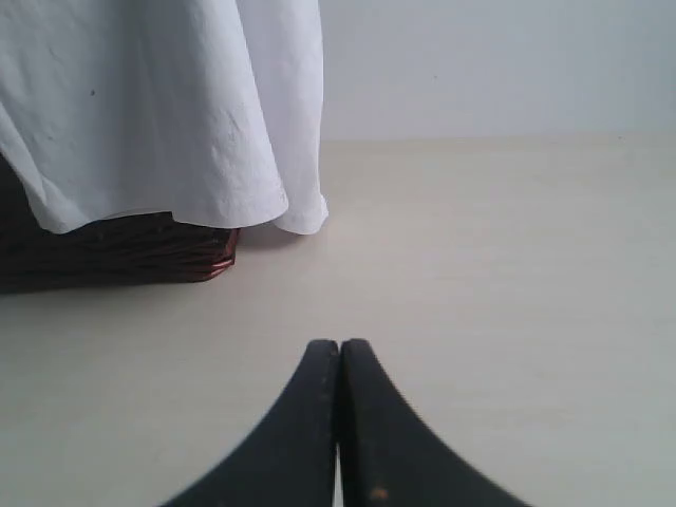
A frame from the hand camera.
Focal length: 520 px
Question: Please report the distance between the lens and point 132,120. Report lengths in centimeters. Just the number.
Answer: 36.2

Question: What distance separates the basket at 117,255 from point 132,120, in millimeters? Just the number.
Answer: 121

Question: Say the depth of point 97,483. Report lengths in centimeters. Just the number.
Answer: 29.1

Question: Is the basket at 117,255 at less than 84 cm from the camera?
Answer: Yes.

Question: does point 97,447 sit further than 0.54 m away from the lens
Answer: No.

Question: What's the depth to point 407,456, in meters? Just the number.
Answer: 0.072

